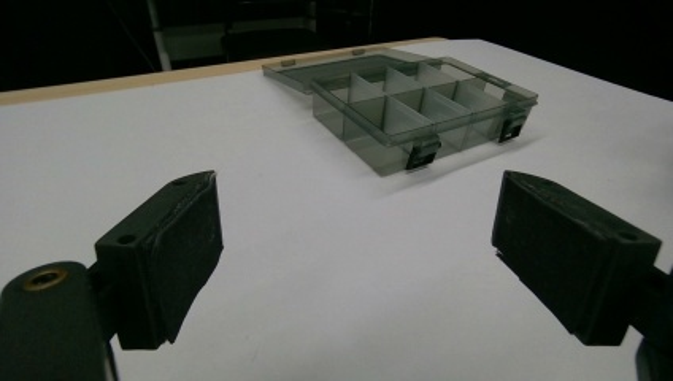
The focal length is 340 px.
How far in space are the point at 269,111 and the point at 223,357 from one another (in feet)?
0.884

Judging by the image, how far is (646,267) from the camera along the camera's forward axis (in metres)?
0.064

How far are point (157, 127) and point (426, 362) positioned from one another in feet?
1.010

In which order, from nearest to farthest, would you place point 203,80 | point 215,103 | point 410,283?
point 410,283 → point 215,103 → point 203,80

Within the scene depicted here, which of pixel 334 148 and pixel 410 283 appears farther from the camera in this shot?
pixel 334 148

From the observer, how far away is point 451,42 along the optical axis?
0.667 m

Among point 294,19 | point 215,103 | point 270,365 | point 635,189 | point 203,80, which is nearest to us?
point 270,365

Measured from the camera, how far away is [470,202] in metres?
0.271

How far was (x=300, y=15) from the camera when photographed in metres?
1.654

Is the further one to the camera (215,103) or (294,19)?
(294,19)

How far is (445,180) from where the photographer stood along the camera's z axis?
292 millimetres

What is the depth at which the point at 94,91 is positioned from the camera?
39.4 centimetres

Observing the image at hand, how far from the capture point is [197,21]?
4.603 ft

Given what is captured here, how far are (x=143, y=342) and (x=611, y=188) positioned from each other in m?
0.368

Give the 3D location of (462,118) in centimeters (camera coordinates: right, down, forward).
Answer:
(11.0, -6.2, 29.6)

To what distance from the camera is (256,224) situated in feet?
0.774

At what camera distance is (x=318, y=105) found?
1.161ft

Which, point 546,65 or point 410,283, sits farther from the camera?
point 546,65

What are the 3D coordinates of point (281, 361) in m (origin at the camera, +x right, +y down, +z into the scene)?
(-0.025, 0.082, 0.163)

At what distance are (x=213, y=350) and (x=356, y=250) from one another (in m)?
0.101

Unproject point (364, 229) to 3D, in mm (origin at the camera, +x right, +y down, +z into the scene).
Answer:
(20, 28, 239)

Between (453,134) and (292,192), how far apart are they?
15.2 centimetres

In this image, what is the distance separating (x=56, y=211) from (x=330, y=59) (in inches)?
15.15
